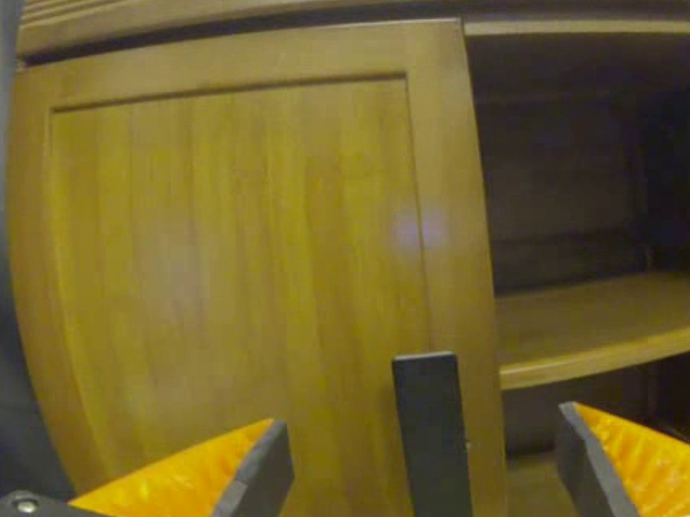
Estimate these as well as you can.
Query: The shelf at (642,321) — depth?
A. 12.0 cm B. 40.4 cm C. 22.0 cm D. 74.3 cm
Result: C
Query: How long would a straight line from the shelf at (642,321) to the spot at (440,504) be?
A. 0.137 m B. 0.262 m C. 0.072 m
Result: A
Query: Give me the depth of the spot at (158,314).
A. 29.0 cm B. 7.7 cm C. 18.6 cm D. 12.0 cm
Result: C
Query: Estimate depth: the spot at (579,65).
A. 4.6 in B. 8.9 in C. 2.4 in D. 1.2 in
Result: B
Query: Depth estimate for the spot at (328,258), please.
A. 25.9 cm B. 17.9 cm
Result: B
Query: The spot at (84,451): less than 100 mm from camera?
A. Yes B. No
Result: B
